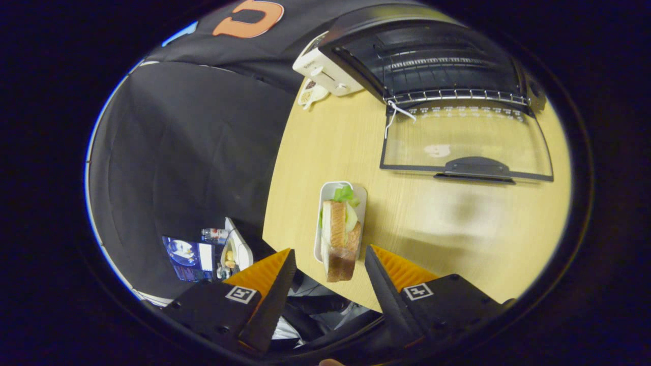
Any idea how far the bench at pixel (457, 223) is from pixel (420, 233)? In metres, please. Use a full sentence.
The estimated distance from pixel (420, 233) to the bench at pixel (457, 223) is 0.060 metres.
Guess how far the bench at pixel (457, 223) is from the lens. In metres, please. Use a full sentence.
The distance between the camera and the bench at pixel (457, 223) comes out to 0.167 metres.
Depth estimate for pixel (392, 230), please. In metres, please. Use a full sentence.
The camera is separated from pixel (392, 230) by 0.231 metres.
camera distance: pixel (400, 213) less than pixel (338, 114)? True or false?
true
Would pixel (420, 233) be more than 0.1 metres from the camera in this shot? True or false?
true
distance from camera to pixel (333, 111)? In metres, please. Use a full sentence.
Pixel (333, 111) is at a depth of 0.382 metres.
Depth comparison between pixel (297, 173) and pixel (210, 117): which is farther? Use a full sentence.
Of pixel (297, 173) and pixel (210, 117), the more distant from the viewpoint is pixel (210, 117).
